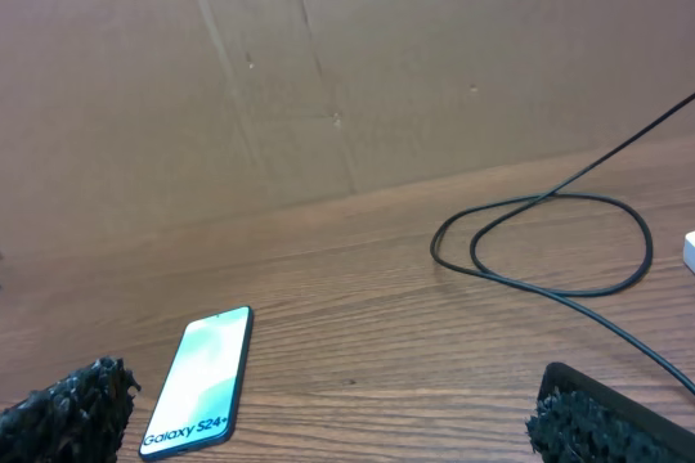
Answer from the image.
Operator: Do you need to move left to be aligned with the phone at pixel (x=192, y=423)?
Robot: Yes
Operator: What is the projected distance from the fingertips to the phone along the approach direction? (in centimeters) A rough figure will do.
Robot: 16cm
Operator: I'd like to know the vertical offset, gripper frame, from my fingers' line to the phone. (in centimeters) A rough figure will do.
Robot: 20cm down
